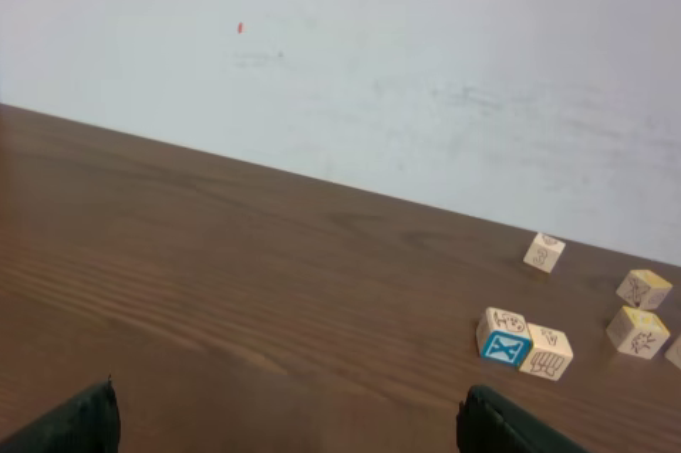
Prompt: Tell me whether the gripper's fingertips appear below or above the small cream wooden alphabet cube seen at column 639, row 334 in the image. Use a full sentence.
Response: In the image, the gripper's fingertips are below the small cream wooden alphabet cube seen at column 639, row 334.

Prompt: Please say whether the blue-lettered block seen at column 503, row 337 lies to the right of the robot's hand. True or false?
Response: true

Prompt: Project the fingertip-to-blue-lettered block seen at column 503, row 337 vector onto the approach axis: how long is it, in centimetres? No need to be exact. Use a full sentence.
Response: Ignoring sideways offset, the blue-lettered block seen at column 503, row 337 is ahead of the fingertips along the approach axis by 22 cm.

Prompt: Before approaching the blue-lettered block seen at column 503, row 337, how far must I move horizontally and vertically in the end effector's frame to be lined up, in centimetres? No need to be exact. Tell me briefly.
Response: The gripper should go 17 cm right and 15 cm down.

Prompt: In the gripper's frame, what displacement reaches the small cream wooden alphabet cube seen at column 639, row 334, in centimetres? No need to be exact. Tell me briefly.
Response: Shift 30 cm right, 17 cm down and 25 cm forward.

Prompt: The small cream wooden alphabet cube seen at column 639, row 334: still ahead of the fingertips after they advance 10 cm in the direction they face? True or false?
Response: true

